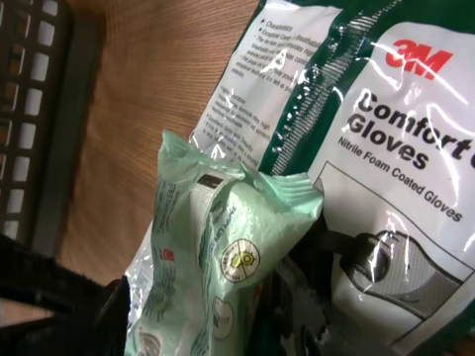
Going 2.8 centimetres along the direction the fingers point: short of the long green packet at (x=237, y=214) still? no
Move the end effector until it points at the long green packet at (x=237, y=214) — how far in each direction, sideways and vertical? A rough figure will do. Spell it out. right: one centimetre; up: two centimetres
